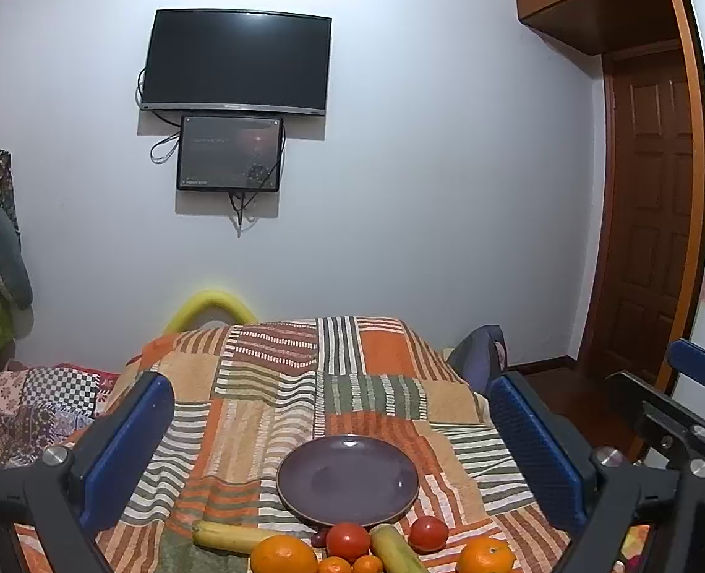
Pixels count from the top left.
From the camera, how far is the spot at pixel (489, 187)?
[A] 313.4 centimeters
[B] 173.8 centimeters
B
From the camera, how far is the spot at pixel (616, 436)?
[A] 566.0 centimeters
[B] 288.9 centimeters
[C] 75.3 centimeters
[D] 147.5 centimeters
D
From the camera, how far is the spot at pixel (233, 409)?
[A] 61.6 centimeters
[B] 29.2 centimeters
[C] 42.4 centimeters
A
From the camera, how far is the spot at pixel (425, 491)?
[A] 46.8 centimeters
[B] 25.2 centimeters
A
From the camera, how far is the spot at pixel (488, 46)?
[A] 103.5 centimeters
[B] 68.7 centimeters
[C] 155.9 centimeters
C
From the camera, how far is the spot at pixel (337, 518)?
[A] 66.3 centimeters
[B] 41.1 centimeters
B
